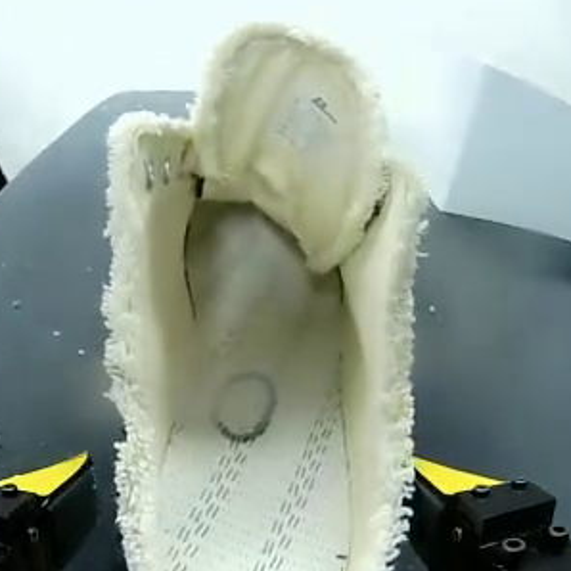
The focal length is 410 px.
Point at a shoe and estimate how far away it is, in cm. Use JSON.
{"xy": [257, 347], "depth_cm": 17.0}
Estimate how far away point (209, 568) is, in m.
0.099
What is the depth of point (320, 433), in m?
0.140
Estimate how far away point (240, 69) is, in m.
0.120
